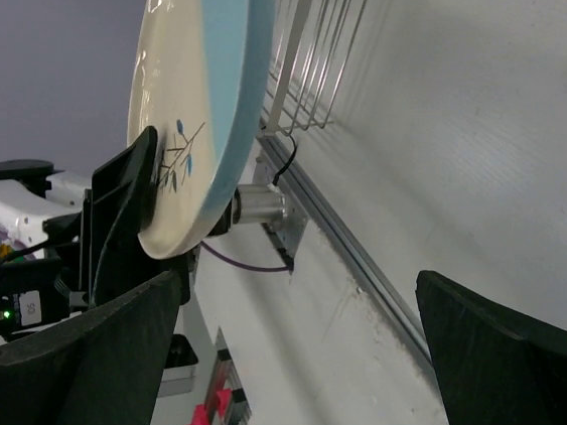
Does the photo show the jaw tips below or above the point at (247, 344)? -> Above.
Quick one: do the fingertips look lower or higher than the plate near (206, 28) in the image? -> Lower.
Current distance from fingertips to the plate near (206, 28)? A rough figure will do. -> About 0.13 metres.
